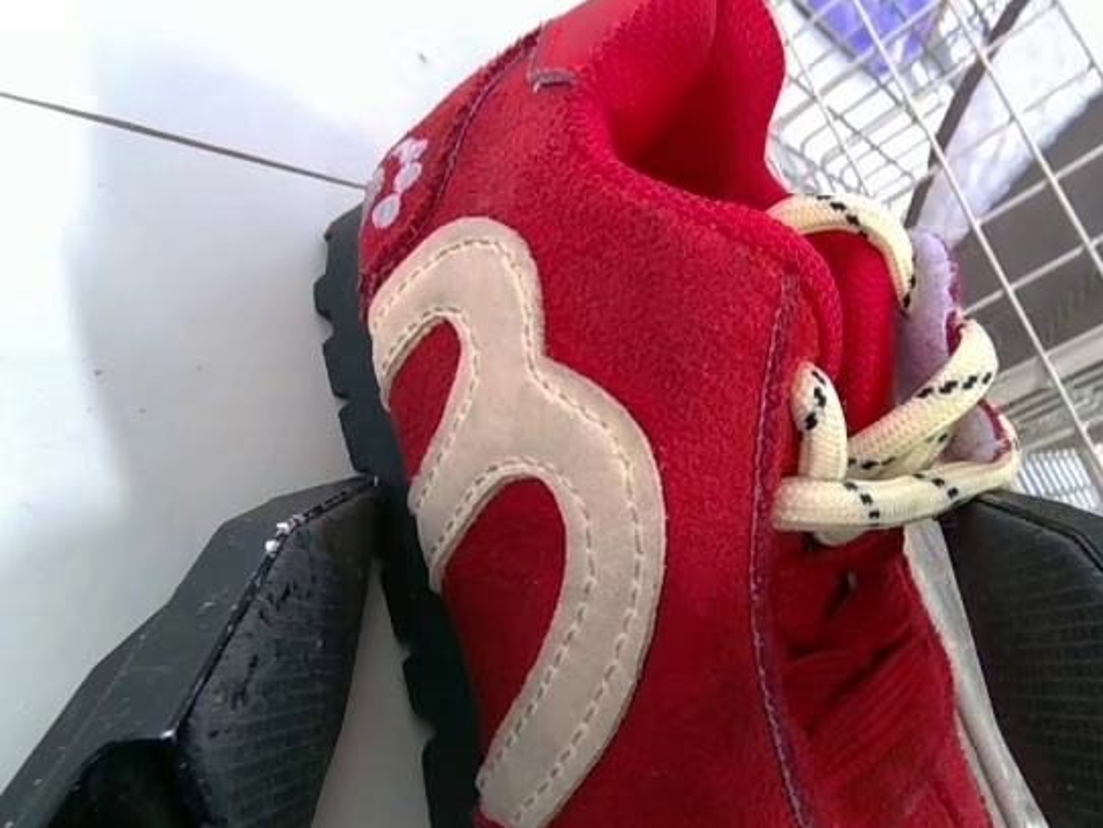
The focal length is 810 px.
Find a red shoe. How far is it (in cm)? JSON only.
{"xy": [633, 371], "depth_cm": 8.1}
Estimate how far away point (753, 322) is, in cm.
7.7
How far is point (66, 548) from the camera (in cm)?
8.5
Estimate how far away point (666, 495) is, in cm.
7.8
